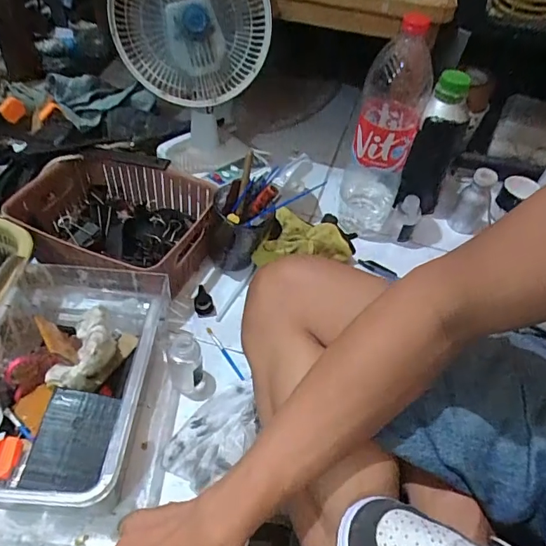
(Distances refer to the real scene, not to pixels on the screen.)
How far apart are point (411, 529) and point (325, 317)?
0.194 m

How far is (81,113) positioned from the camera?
824mm

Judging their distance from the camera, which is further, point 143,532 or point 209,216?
point 209,216

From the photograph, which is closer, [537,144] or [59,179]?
[59,179]

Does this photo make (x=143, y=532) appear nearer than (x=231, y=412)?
Yes

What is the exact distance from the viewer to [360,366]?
13.34 inches

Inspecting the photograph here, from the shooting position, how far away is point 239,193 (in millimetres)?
637

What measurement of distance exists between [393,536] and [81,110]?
81.4 cm

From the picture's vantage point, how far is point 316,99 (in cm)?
104.0

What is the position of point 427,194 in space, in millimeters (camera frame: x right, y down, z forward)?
(263, -134, 772)

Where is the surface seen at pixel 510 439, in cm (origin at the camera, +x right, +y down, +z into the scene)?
(19.8, 13.9, 37.8)

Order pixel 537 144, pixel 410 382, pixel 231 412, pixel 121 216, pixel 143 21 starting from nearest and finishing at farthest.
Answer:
pixel 410 382, pixel 231 412, pixel 143 21, pixel 121 216, pixel 537 144

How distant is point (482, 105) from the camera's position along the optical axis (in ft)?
2.837

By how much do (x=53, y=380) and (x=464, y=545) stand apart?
40.7 cm

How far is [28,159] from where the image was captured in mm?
667

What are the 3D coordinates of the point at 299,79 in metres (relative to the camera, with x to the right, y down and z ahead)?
(0.056, -0.400, 0.934)

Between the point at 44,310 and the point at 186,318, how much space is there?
175 millimetres

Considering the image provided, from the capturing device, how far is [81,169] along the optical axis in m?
0.687

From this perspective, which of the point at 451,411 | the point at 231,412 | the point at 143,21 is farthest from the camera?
the point at 143,21

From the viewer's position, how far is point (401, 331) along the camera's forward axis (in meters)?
0.333

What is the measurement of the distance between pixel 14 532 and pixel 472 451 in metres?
0.434

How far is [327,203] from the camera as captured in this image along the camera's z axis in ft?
2.684

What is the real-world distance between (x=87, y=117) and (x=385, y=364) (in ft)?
2.383
